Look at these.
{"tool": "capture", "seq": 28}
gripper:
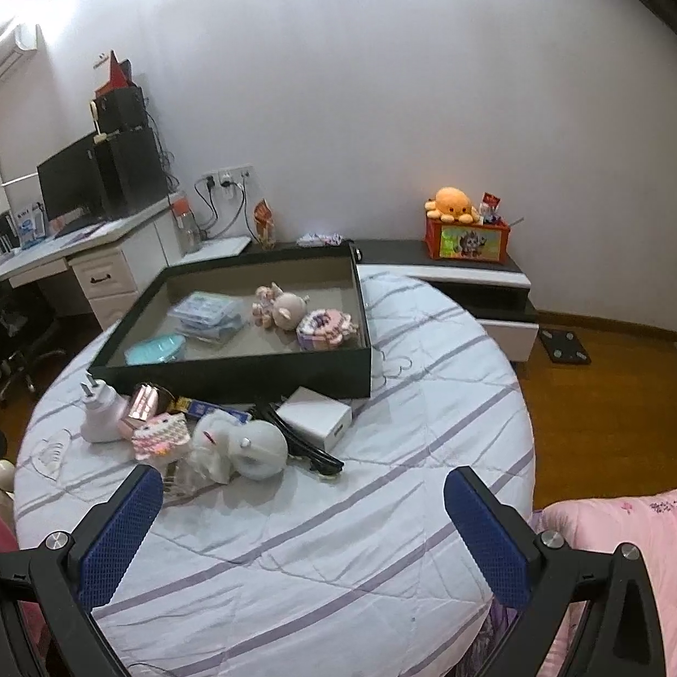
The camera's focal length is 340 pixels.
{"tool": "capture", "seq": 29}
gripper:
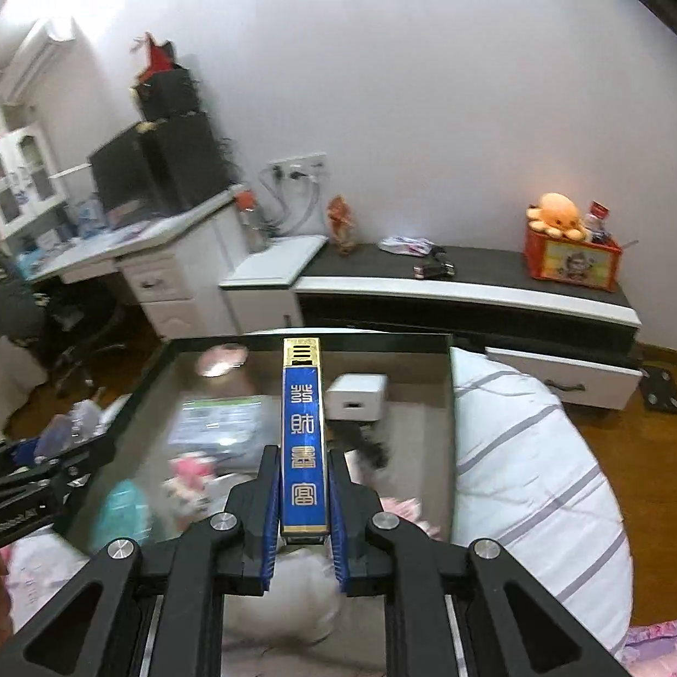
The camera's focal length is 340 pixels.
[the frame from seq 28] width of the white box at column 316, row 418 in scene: 5.4 cm.
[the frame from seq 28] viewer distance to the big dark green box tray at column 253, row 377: 28.7 cm.
